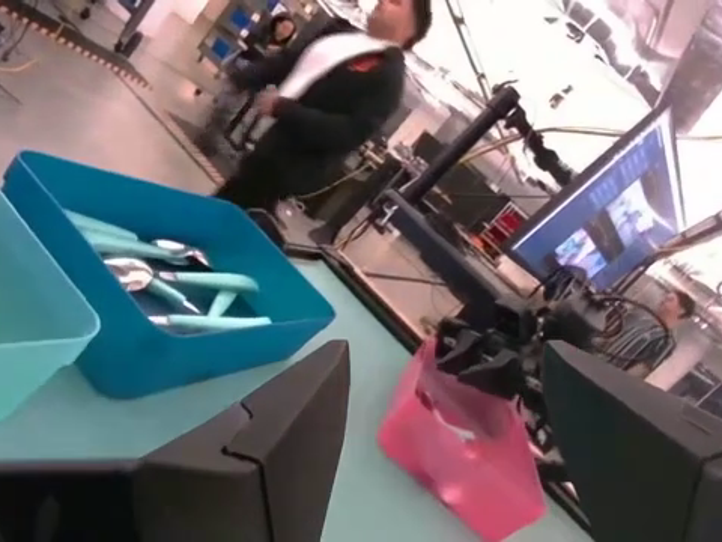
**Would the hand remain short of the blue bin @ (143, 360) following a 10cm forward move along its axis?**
Yep.

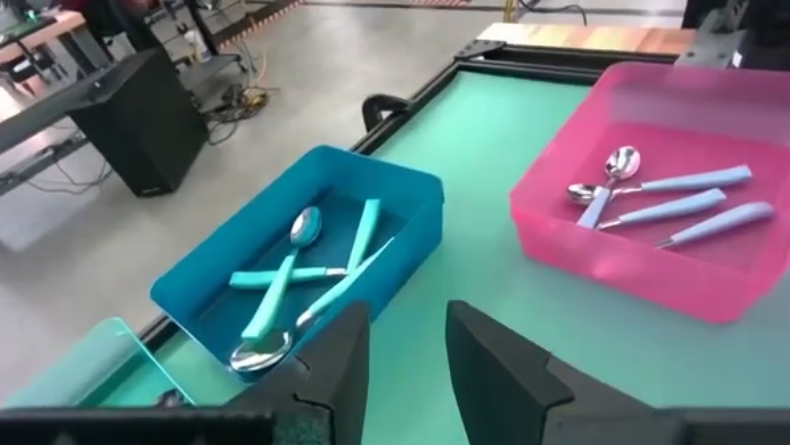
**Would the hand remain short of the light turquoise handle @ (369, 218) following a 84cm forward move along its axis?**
Nope.

